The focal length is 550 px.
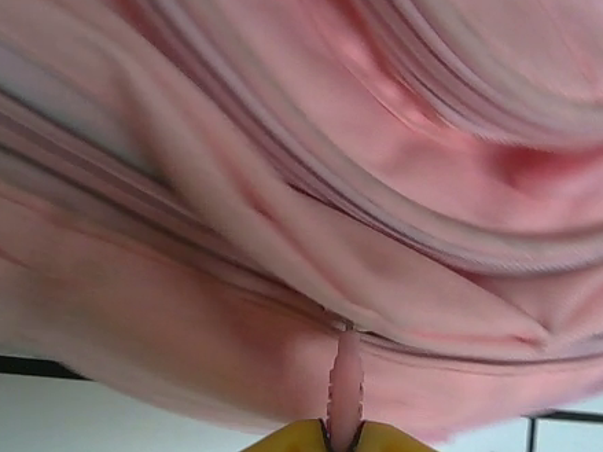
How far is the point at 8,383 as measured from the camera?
0.414 ft

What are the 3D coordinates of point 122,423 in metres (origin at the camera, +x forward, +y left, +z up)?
(0.135, 0.045, -0.050)

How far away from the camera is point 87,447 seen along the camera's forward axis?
5.16 inches

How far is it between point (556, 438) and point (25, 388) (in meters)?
0.183

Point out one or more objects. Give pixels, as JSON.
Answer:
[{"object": "backpack", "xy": [301, 131]}]

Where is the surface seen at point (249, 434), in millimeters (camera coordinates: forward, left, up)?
(148, 14, -58)

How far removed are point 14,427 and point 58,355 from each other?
20 millimetres

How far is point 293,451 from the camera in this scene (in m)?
0.080

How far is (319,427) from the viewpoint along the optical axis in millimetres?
86

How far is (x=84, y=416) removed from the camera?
132 millimetres

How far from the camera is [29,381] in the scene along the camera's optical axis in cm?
12.8

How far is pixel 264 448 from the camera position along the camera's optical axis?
79mm

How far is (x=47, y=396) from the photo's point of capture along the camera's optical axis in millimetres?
129
